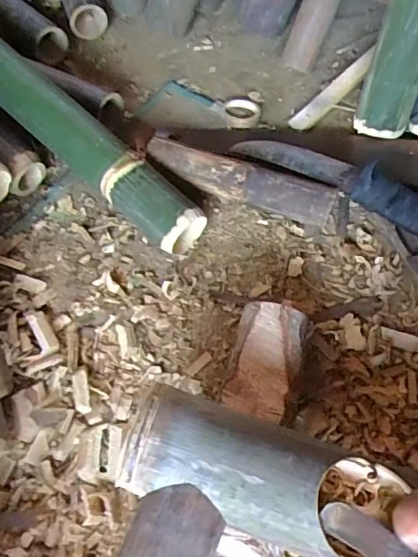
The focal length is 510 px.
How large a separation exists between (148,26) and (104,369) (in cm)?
55.9

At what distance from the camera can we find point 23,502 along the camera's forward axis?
48.0 centimetres

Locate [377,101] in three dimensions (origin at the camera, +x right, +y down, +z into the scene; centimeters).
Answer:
(21.3, -22.4, 62.5)

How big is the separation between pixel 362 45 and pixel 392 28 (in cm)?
22.0

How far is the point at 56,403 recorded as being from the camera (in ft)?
1.67

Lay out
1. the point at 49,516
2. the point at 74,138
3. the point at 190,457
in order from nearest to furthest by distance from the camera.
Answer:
1. the point at 190,457
2. the point at 49,516
3. the point at 74,138

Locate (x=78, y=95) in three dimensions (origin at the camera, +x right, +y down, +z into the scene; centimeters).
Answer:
(-17.2, -24.2, 67.3)

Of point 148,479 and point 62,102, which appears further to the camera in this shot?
point 62,102

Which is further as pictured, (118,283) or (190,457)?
(118,283)

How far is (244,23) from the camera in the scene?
30.30 inches

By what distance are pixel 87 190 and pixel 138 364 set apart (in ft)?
0.81

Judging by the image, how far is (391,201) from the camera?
0.55 metres

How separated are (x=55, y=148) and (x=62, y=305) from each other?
0.19 meters

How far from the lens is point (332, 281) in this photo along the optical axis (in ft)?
1.90

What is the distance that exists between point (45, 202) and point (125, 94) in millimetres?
219

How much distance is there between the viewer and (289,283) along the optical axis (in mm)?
581

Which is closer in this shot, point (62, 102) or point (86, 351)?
point (86, 351)

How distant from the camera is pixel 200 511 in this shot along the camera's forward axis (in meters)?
0.36

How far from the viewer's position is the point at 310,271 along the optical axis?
0.58m

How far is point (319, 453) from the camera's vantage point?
379 millimetres

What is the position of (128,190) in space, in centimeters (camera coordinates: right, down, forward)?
(-9.0, -9.9, 57.3)

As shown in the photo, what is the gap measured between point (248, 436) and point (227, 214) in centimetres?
31.9

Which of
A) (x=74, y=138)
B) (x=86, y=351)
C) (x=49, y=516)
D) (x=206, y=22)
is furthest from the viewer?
(x=206, y=22)
